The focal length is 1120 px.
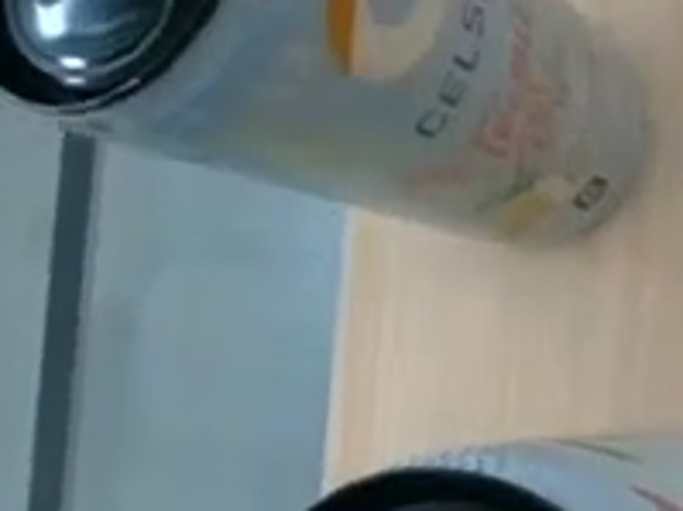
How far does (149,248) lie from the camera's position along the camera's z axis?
1648mm

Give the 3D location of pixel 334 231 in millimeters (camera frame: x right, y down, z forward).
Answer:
(-8, -28, 1482)

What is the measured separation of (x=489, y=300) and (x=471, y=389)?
0.023 metres

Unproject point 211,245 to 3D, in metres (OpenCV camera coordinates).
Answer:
(-0.182, -0.010, 1.587)

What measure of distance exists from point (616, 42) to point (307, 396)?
123.9 cm

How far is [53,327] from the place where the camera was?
5.693ft

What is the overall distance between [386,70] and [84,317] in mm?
1594

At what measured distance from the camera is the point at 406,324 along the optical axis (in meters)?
0.291

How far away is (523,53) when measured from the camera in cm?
19.8

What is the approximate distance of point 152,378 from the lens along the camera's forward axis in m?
1.623

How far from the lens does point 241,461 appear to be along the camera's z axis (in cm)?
152.7

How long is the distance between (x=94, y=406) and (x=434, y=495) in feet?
5.314

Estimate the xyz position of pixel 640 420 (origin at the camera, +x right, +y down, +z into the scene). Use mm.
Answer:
(70, 39, 256)

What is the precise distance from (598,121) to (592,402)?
2.73 inches

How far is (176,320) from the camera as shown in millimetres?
1609

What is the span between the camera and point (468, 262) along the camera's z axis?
284 mm

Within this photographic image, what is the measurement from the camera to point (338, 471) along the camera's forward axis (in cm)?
29.6
